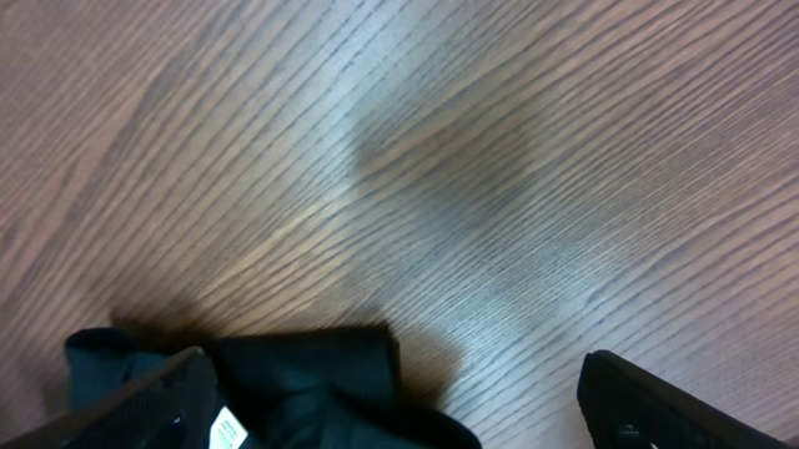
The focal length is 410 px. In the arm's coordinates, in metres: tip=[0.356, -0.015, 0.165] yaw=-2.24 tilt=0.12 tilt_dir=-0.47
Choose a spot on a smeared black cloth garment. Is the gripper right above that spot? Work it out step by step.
Smeared black cloth garment: at (306, 386)
Where the gripper would land: (403, 195)
Gap right in the image ≈ -0.069 m
Gap up in the image ≈ -0.143 m
Image right, in the arm's axes = (cos(yaw), sin(yaw)) = (cos(-2.24), sin(-2.24)) = (-0.620, -0.784)
Image up, in the arm's axes = (-sin(yaw), cos(yaw)) = (0.784, -0.620)
Move = gap right * image right + gap up * image up = -0.069 * (-0.620, -0.784) + (-0.143) * (0.784, -0.620) = (-0.069, 0.143) m
New position = tip + move = (0.356, -0.015) + (-0.069, 0.143) = (0.287, 0.128) m
Length of the move = sqrt((-0.069)^2 + 0.143^2) = 0.159 m
Lined up (within 0.02 m)? 0.159 >= 0.02, so no
